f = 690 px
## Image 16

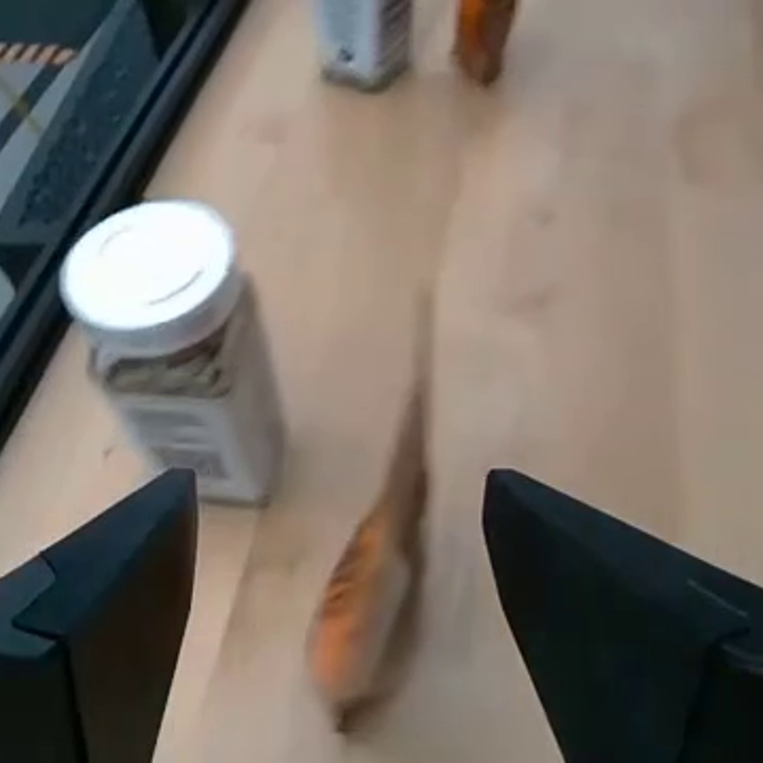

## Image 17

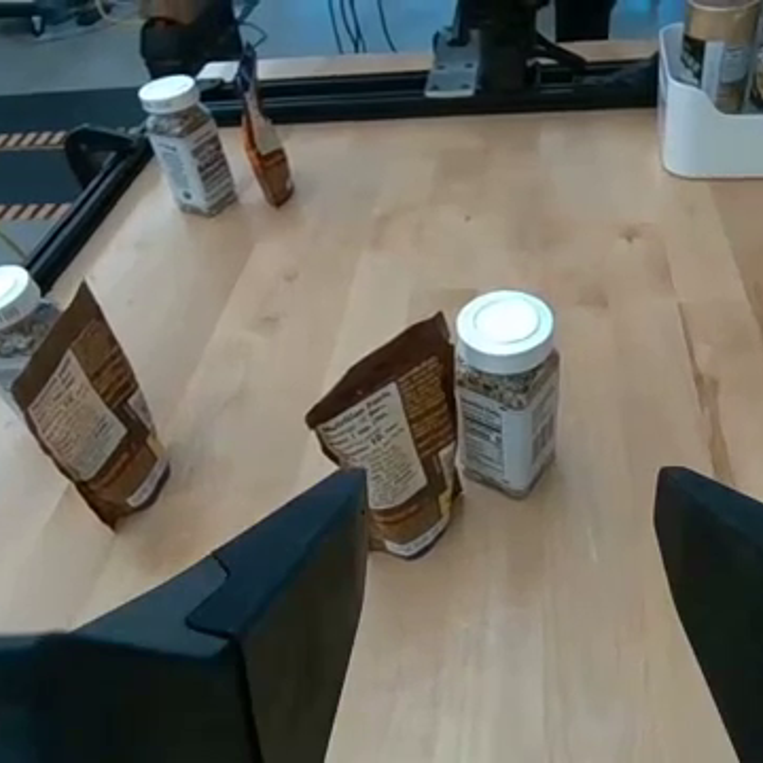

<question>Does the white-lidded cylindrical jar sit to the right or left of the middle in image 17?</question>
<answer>Right.</answer>
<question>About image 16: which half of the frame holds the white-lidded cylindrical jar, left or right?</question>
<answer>Left.</answer>
